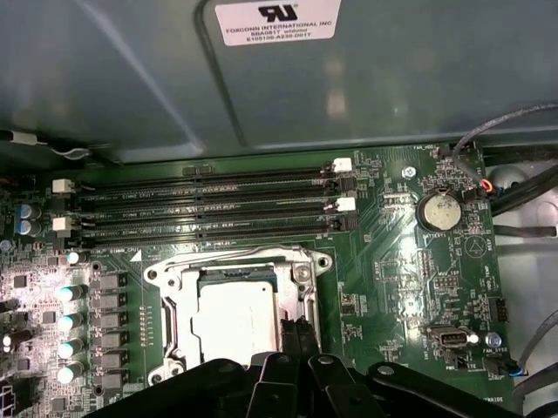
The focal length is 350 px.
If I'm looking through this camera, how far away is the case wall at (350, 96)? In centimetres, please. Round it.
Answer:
Looks like 13 centimetres.
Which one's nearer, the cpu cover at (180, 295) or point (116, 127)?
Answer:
Looks like point (116, 127).
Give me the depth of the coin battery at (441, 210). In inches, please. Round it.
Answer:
Roughly 7 inches from the viewpoint.
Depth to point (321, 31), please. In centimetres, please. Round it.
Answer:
Approximately 9 centimetres.
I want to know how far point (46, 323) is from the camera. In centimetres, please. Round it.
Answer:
Looks like 19 centimetres.
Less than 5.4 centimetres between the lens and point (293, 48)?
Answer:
no
